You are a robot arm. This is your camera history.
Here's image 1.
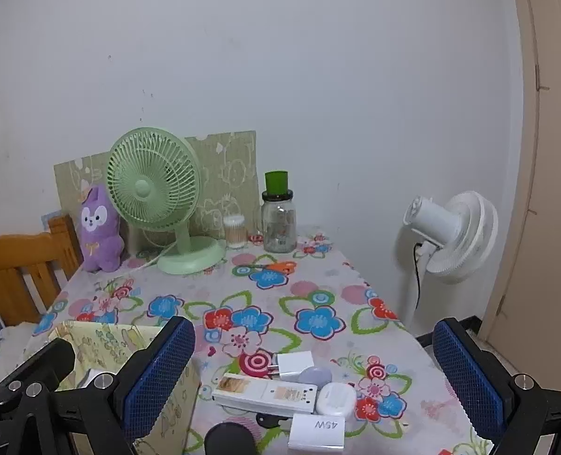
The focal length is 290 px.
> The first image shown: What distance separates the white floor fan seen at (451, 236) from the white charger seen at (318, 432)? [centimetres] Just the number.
66.4
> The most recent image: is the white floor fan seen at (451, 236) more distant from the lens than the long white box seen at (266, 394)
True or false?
True
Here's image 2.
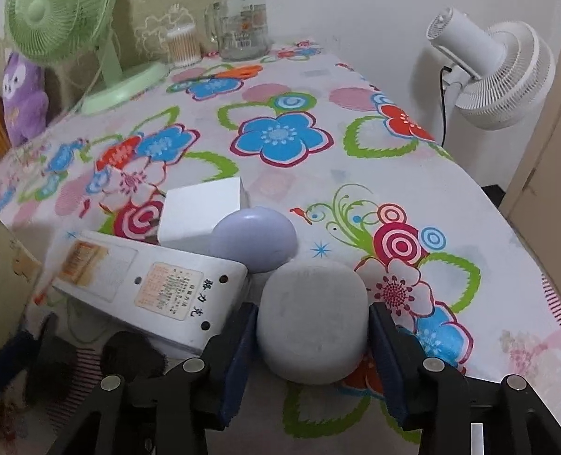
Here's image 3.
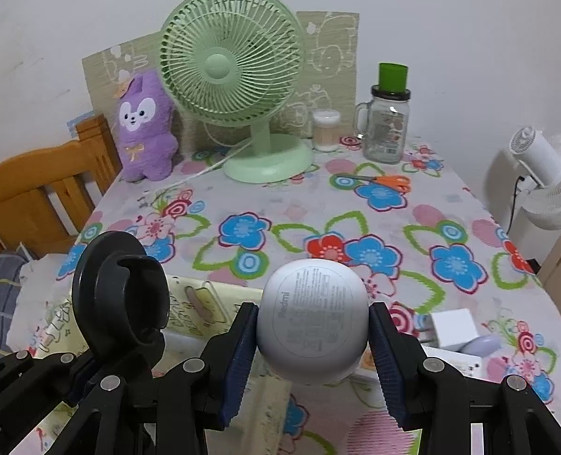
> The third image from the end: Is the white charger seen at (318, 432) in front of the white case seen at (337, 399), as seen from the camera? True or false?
True
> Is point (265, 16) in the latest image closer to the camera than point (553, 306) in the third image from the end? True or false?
True
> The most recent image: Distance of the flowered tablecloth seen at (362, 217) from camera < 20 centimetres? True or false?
False
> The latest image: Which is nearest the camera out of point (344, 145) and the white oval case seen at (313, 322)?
white oval case seen at (313, 322)
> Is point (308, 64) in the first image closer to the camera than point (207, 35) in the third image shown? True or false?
False
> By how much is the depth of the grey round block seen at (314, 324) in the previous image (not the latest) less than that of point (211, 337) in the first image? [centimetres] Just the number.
31.9
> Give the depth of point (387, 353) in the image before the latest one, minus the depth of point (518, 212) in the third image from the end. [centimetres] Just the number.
-81.1
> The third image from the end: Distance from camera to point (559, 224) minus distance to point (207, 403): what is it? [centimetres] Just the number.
39.3
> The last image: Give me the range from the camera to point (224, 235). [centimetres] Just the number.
39.0
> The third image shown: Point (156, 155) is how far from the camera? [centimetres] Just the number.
50.4
